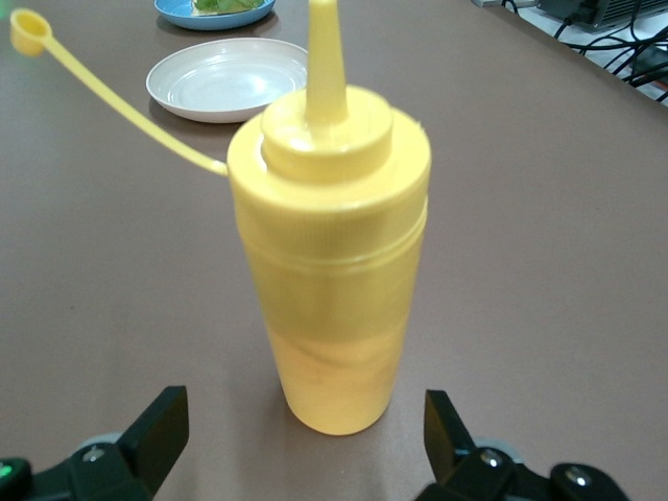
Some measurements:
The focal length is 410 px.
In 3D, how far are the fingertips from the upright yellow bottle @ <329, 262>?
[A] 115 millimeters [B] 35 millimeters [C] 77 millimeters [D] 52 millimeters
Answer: C
